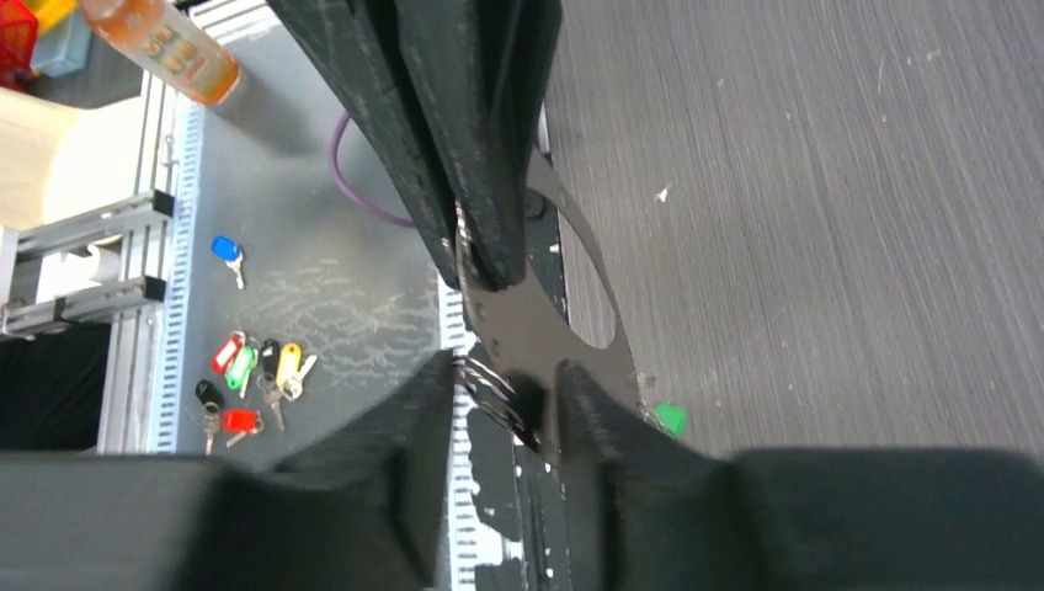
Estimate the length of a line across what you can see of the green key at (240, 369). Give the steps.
Actual size ≈ 4.9 cm
Endpoints: (230, 387), (253, 349)
Apparent size = √((253 - 230)² + (387 - 349)²) = 44 px
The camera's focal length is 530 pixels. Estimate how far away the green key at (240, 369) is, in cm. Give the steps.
Distance from the camera = focal length × actual size / apparent size = 530 × 4.9 / 44 = 59.0 cm
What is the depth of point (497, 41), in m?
0.112
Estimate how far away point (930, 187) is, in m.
0.419
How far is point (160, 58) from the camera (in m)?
0.613
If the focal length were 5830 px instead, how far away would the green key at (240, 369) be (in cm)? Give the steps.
Distance from the camera = focal length × actual size / apparent size = 5830 × 4.9 / 44 = 649.3 cm
